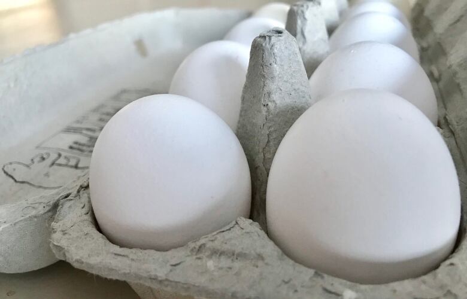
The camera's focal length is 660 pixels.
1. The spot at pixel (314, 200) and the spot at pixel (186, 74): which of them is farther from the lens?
spot at pixel (186, 74)
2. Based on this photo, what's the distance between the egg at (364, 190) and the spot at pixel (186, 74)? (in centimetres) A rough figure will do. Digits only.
9
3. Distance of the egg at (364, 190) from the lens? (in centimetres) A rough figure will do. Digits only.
15
